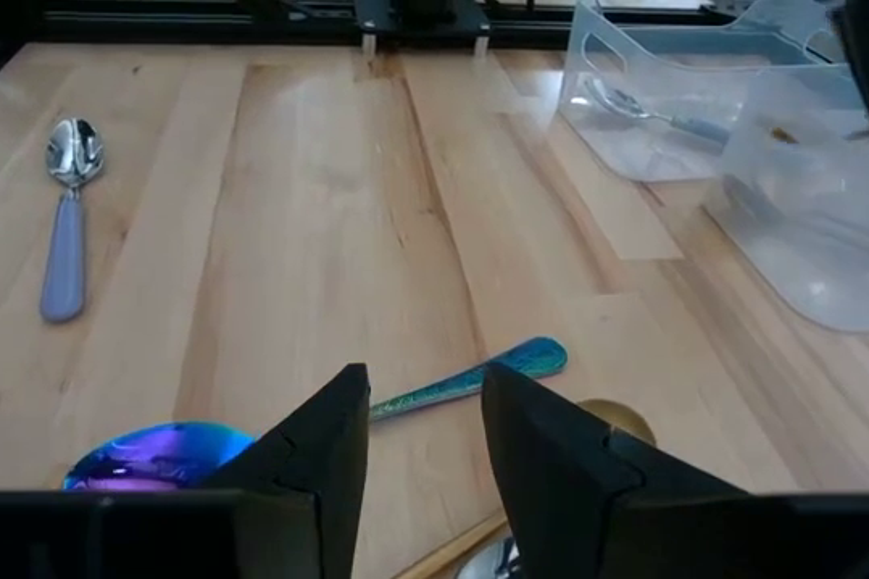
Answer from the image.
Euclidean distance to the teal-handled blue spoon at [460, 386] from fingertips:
126 millimeters
